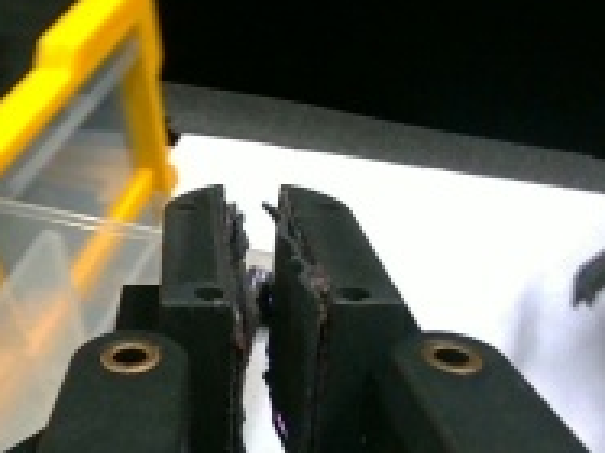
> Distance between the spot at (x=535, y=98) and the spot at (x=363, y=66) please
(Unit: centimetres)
Roughly 36.8 cm in a straight line.
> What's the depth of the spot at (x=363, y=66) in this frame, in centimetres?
Maybe 165.0 cm.
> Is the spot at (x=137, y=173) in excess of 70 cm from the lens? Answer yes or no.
no
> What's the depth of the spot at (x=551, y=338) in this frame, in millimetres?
About 556 mm from the camera.
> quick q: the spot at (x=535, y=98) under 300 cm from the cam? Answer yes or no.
yes
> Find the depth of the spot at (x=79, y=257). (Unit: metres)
Depth: 0.224 m.
